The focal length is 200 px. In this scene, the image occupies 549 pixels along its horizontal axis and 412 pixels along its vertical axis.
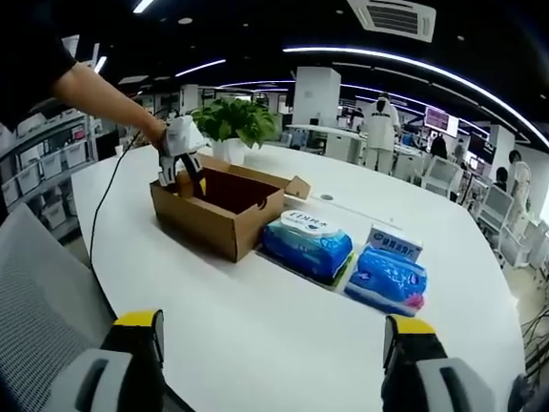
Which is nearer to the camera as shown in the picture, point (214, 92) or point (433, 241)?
point (433, 241)

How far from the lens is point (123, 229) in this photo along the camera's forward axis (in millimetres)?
391

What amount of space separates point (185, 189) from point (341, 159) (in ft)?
10.038

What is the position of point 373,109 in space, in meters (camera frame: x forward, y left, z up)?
(2.316, -1.353, 1.364)

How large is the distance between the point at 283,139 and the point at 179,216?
375.3 centimetres

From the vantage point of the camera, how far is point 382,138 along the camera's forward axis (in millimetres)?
2339

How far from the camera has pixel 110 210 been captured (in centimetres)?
46.7

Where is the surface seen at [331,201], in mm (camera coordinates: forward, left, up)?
(595, -172, 14)

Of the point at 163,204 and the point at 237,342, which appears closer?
the point at 237,342

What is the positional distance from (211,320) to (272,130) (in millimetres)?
726

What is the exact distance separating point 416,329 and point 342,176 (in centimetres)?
82.6

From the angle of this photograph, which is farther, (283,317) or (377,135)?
(377,135)

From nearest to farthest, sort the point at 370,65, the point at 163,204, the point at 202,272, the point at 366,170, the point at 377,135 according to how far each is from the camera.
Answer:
1. the point at 202,272
2. the point at 163,204
3. the point at 366,170
4. the point at 377,135
5. the point at 370,65

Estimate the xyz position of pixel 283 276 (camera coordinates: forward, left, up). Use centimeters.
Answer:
(31.7, -1.5, -11.5)

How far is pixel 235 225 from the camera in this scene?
30.6cm

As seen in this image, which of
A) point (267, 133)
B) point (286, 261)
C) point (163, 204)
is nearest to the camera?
point (286, 261)

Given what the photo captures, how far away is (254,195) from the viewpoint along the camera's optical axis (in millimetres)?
458

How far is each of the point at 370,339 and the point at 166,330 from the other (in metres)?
0.278

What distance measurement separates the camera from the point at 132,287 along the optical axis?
252 millimetres

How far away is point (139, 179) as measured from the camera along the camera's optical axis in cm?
69.5

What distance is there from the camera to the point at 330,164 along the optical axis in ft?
3.323

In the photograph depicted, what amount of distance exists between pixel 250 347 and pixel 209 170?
0.443 metres

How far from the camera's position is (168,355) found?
170mm
